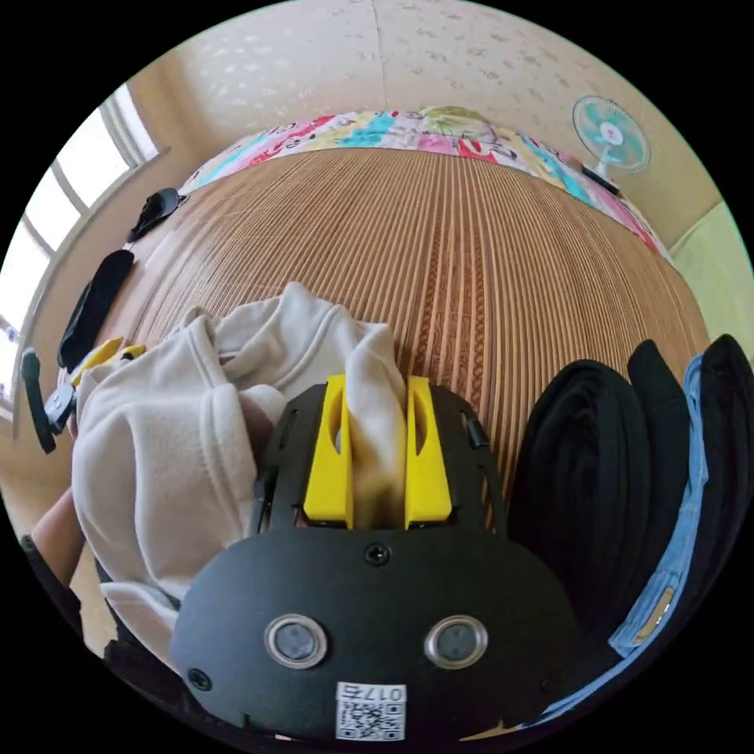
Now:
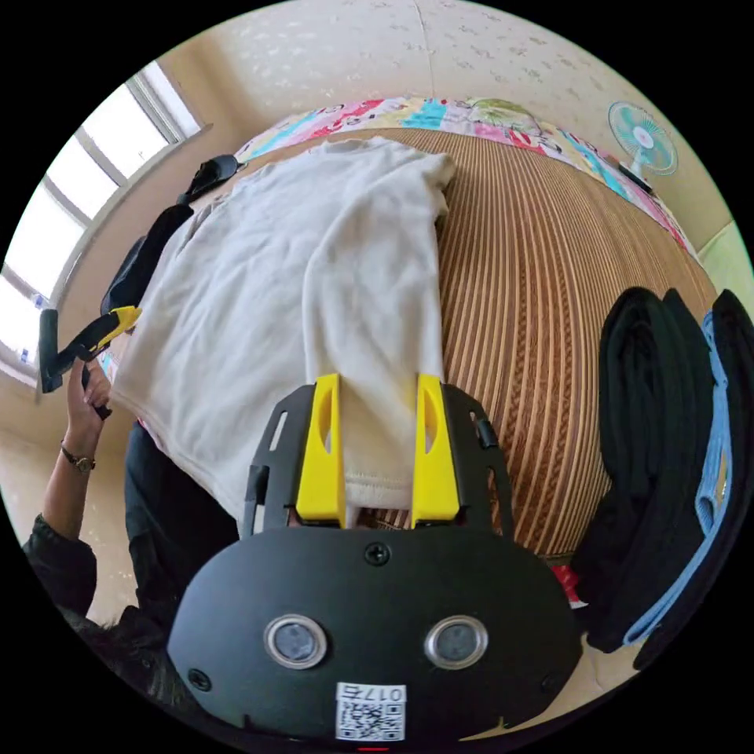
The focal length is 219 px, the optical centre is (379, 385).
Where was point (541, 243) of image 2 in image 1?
[459, 287]
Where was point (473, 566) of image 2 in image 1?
on the gripper
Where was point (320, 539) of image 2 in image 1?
on the gripper
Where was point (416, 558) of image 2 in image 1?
on the gripper
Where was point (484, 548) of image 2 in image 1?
on the gripper
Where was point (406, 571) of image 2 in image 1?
on the gripper
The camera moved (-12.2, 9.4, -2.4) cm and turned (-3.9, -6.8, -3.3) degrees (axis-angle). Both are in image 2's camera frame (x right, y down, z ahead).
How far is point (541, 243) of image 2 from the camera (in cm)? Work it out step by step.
In image 1: (459, 287)
Lens distortion: too large to triangulate
Depth: about 24.3 cm
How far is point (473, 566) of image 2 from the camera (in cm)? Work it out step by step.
In image 1: it moves with the camera, so can't triangulate
Depth: about 4.1 cm
